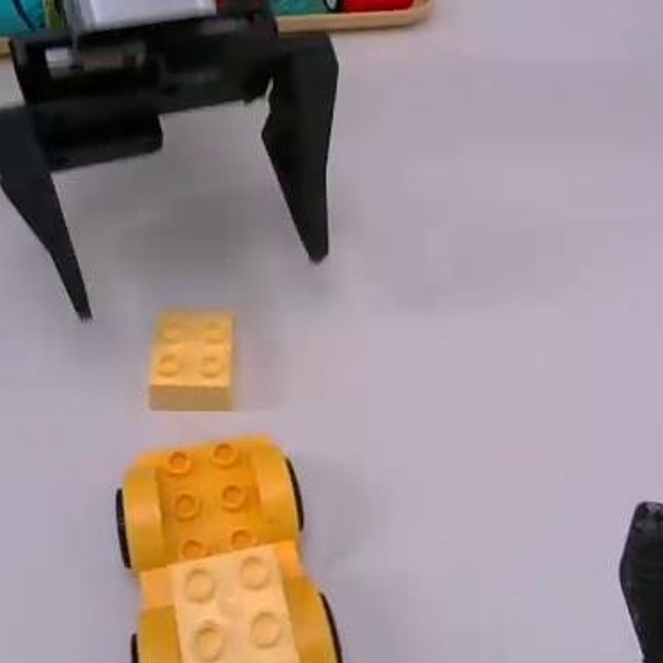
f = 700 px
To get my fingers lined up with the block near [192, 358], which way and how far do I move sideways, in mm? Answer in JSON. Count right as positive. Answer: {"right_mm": -37}
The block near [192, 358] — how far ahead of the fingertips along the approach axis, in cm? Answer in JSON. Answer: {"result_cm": 16.7}
